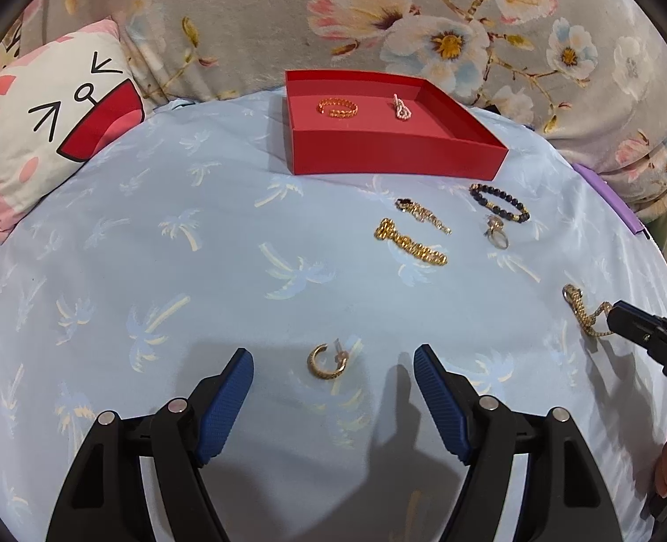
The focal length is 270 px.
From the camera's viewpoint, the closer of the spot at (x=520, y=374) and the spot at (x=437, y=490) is the spot at (x=437, y=490).
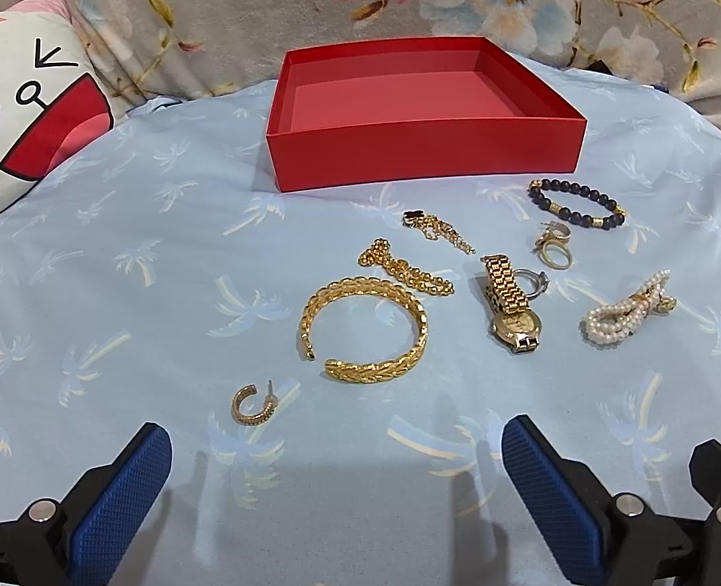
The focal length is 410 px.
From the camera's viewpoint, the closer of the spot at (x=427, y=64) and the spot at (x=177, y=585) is the spot at (x=177, y=585).
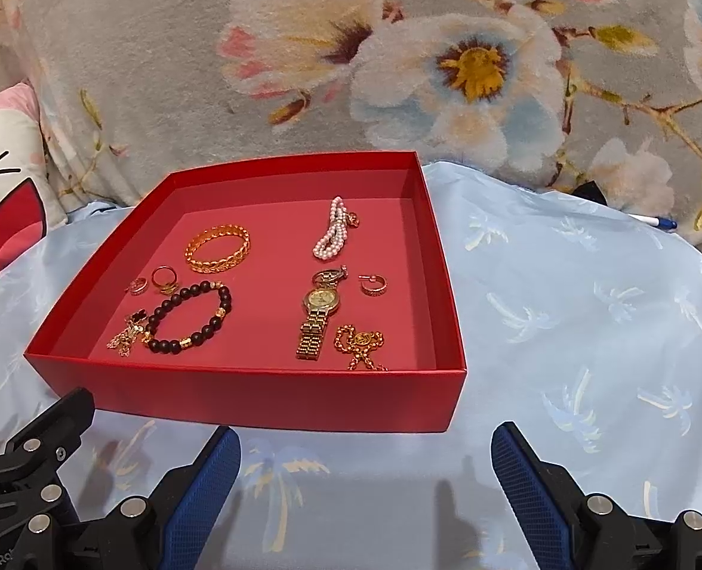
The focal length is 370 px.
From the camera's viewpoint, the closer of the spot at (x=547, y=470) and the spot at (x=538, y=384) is the spot at (x=547, y=470).
